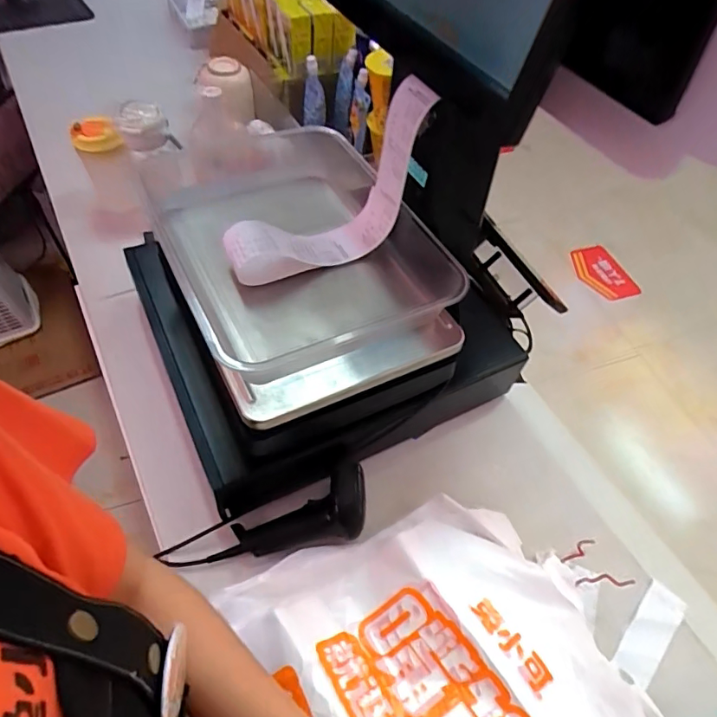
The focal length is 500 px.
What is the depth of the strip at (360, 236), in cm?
54.2
